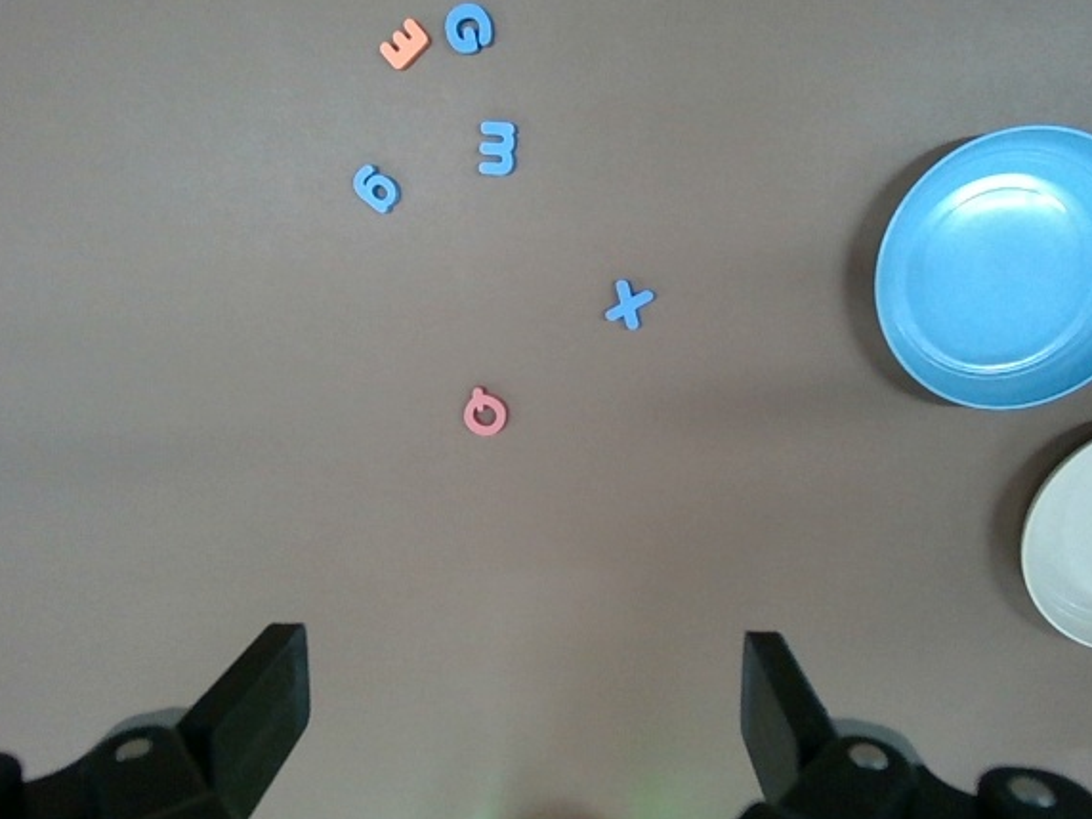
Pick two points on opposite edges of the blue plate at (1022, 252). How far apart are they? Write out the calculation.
Physical span ~ 19.6 cm
Opposite edges: (1021, 128), (1021, 405)
Apparent span = 405 - 128 = 277 px
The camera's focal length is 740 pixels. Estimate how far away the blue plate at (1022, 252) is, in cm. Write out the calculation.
Distance = focal length * physical span / apparent span = 740 * 19.6 / 277 = 52.4 cm
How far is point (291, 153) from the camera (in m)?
0.54
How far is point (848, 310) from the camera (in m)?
0.55
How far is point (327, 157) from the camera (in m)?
0.54
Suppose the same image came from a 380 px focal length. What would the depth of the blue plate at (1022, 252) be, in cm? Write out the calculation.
Distance = focal length * physical span / apparent span = 380 * 19.6 / 277 = 26.9 cm
